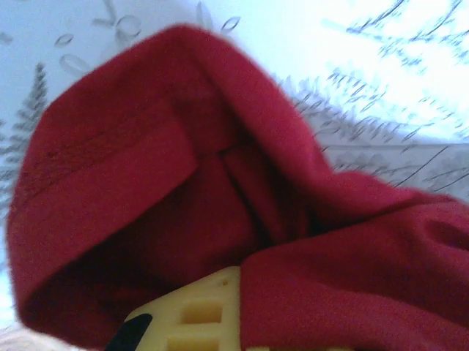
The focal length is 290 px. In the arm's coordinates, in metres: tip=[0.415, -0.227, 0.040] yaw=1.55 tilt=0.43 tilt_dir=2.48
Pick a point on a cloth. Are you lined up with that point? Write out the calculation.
Cloth: at (160, 180)
Where the gripper would land: (235, 269)
Offset right in the image ≈ -0.025 m
Offset up in the image ≈ 0.033 m
Image right, in the arm's axes = (cos(yaw), sin(yaw)) = (cos(1.55), sin(1.55)) = (0.021, 1.000)
Image up, in the arm's axes = (-sin(yaw), cos(yaw)) = (-1.000, 0.021)
Move = offset right × image right + offset up × image up = -0.025 × (0.021, 1.000) + 0.033 × (-1.000, 0.021) = (-0.034, -0.024) m
New position = tip + move = (0.415, -0.227) + (-0.034, -0.024) = (0.381, -0.251) m
Distance to move = √((-0.034)² + (-0.024)²) = 0.042 m
Lined up (within 0.02 m)? 0.042 ≥ 0.02, so no
